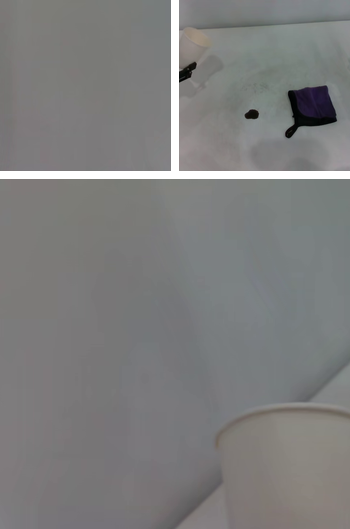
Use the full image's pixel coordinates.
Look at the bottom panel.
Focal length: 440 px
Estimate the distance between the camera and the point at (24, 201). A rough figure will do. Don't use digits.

thirty-five centimetres

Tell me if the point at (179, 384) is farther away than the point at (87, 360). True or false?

true

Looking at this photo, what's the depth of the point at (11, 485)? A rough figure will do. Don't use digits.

thirty-five centimetres

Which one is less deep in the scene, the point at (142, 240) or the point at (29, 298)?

the point at (29, 298)

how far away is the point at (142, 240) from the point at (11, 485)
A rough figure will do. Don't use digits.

twenty-five centimetres

